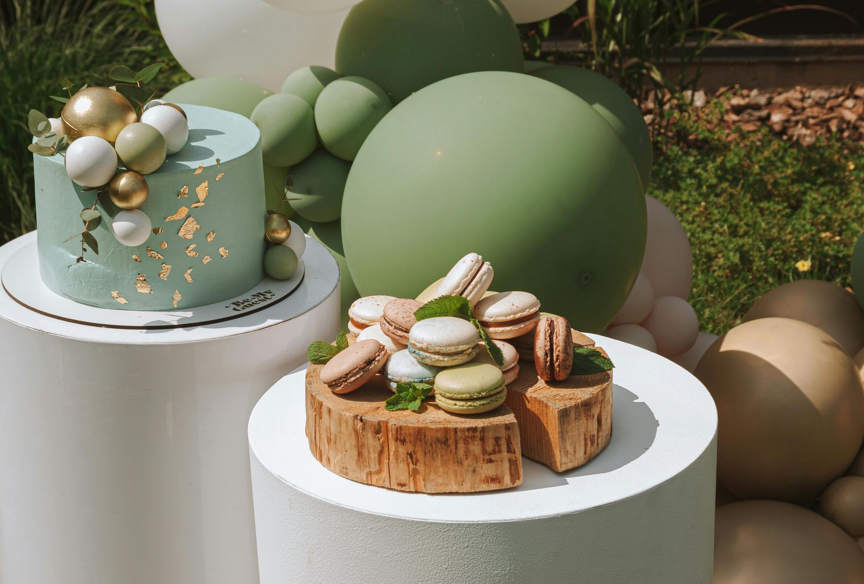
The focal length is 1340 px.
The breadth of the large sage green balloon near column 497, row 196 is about 235 mm.
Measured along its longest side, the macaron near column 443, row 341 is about 45 mm.
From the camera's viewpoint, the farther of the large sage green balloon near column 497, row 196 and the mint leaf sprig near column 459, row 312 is the large sage green balloon.
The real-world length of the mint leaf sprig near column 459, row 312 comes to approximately 60 mm.
